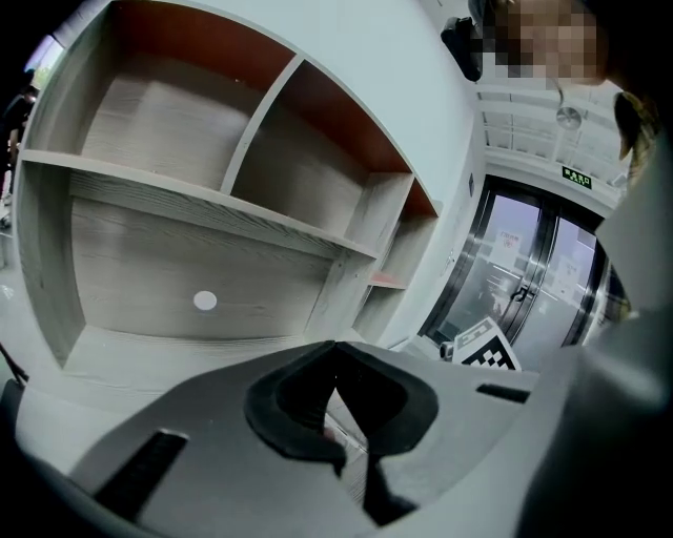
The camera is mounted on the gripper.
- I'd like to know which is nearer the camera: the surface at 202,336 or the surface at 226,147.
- The surface at 226,147
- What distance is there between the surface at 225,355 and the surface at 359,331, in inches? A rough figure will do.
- 20 inches
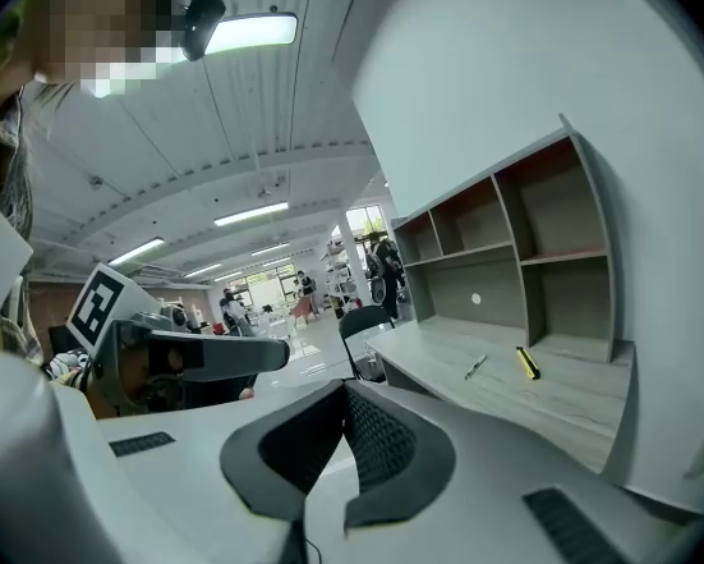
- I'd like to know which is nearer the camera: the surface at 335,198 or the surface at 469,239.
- The surface at 469,239
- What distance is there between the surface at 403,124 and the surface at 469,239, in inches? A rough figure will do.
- 28 inches
